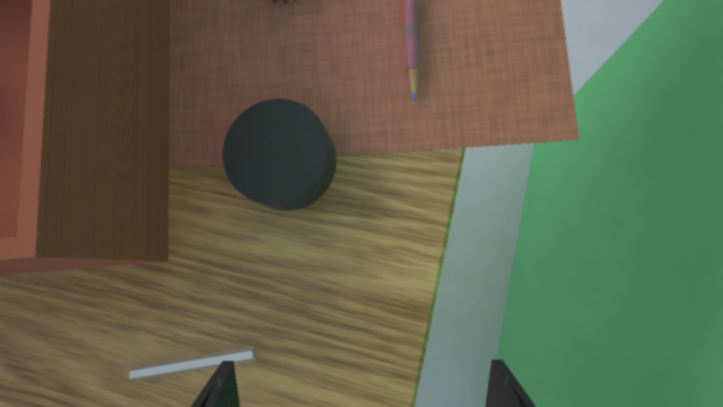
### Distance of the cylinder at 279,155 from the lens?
The cylinder at 279,155 sits about 196 millimetres away.

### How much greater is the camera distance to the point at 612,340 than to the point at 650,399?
Roughly 89 millimetres.

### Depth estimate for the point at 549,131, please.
Maybe 206 millimetres.

